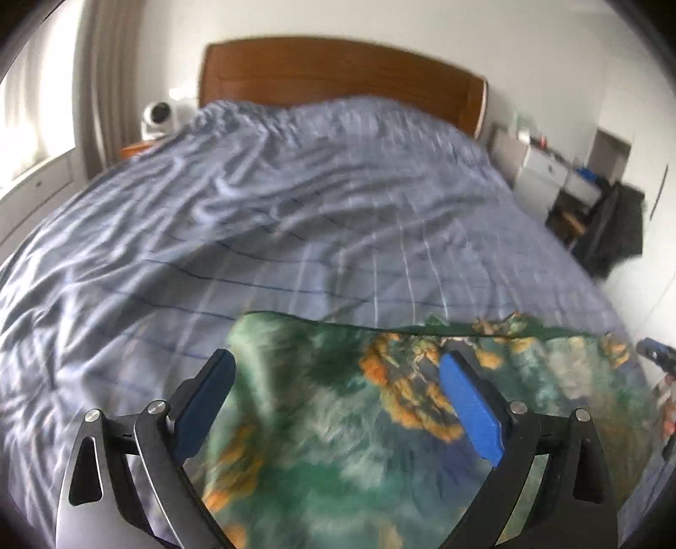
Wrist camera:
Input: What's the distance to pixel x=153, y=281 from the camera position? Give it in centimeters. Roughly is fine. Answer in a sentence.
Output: The distance from the camera to pixel x=153, y=281 is 25 centimeters.
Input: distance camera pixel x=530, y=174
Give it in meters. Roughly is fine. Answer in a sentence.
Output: Along the camera's viewing axis, pixel x=530, y=174 is 1.18 meters out.
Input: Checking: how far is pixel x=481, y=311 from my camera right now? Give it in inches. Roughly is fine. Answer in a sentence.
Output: Pixel x=481, y=311 is at a depth of 13 inches.
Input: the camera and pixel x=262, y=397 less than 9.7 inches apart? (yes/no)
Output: yes
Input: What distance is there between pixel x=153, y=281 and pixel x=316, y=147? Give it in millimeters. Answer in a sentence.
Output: The direct distance between pixel x=153, y=281 and pixel x=316, y=147 works out to 815 millimeters.
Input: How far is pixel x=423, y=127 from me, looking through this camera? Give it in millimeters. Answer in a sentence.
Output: The range from the camera to pixel x=423, y=127 is 1087 millimeters.
